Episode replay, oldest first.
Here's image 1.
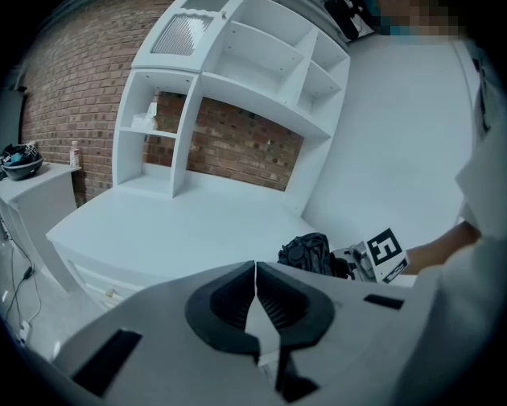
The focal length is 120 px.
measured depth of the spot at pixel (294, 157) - 91.9 cm
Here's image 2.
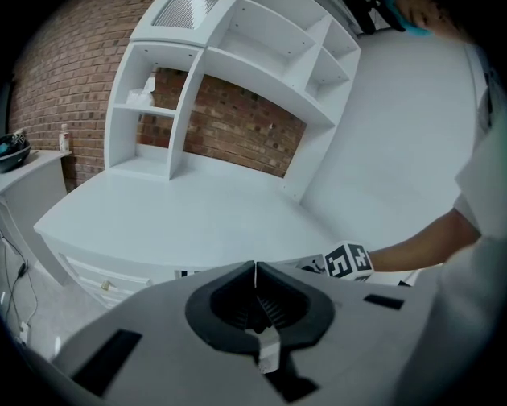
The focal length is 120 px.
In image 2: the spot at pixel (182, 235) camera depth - 25.1 cm
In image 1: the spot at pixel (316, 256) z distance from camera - 14.1 cm
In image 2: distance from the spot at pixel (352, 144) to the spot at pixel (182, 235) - 114.7 cm
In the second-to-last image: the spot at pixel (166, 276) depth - 19.0 cm
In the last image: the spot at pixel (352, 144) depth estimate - 71.4 cm
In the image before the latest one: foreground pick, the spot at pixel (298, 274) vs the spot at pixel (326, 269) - the spot at pixel (298, 274)
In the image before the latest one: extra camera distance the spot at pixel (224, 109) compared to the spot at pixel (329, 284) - 57.8 cm
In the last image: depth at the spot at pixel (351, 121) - 70.9 cm
